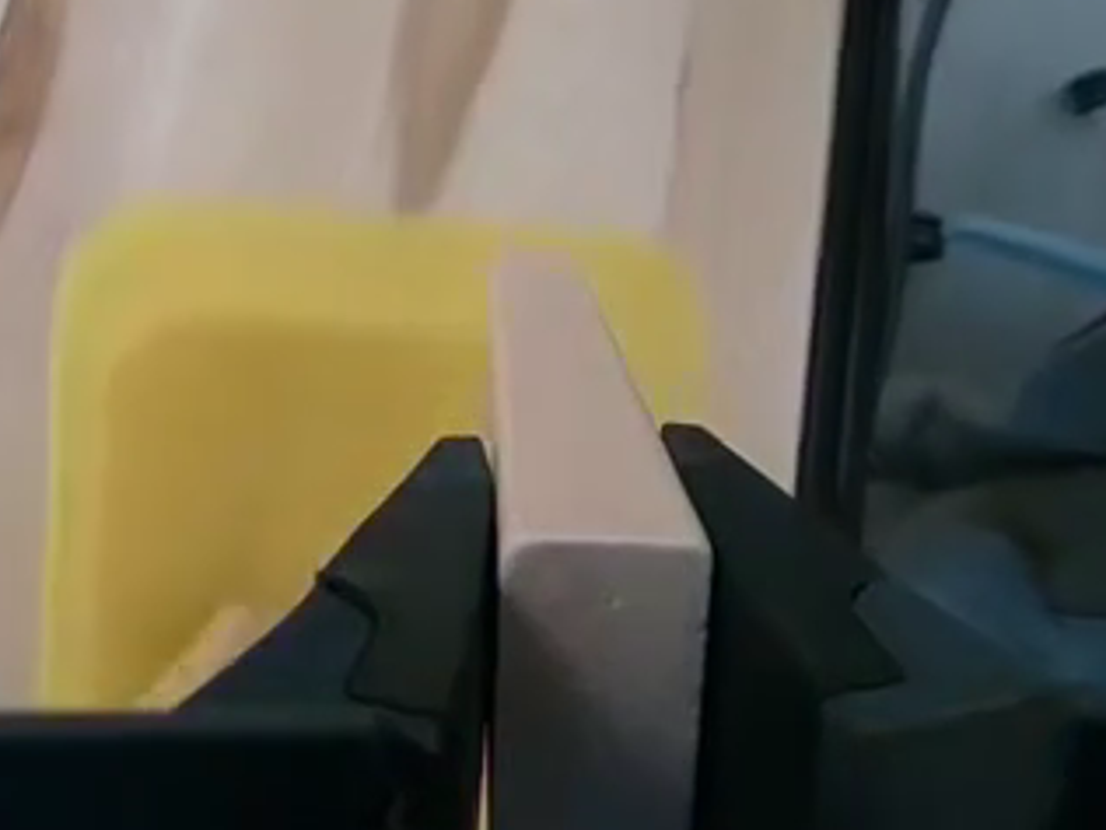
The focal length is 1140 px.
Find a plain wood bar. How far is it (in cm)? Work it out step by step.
Location: (593, 586)
Edge pixels: (498, 579), (708, 579)
Size in pixels = 708 − 498 = 210 px
Physical size ≈ 1.4 cm
Depth = focal length × physical size / size in pixels = 1140 × 1.4 / 210 = 7.6 cm
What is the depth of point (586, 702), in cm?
7.8
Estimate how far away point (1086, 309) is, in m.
1.337
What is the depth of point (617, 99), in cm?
31.4
